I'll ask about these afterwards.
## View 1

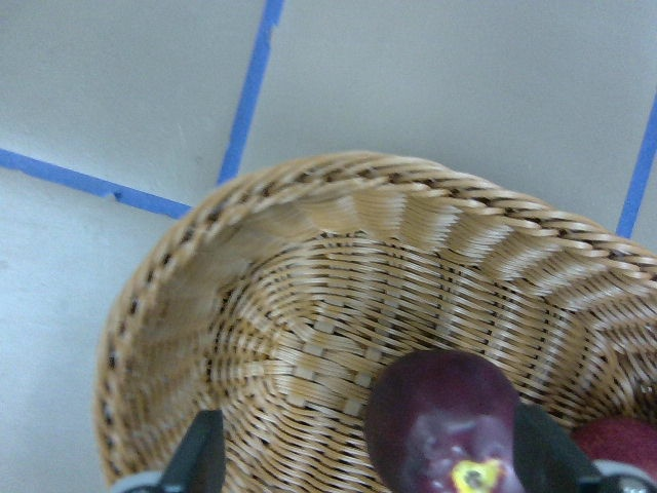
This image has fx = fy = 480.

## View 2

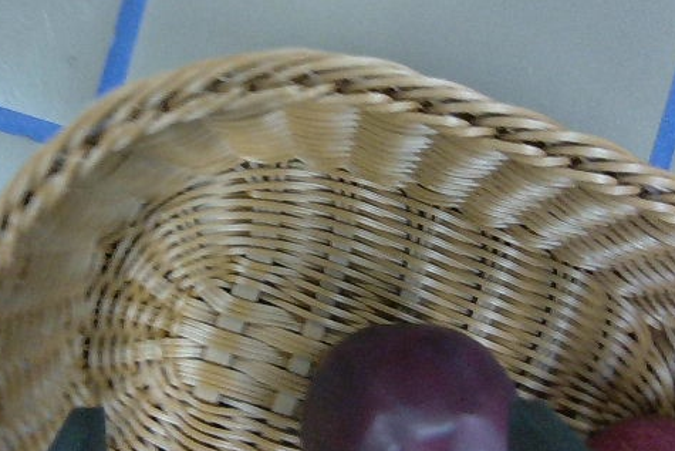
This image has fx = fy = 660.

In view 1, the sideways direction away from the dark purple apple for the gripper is left.
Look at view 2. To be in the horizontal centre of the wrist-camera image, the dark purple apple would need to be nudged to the left.
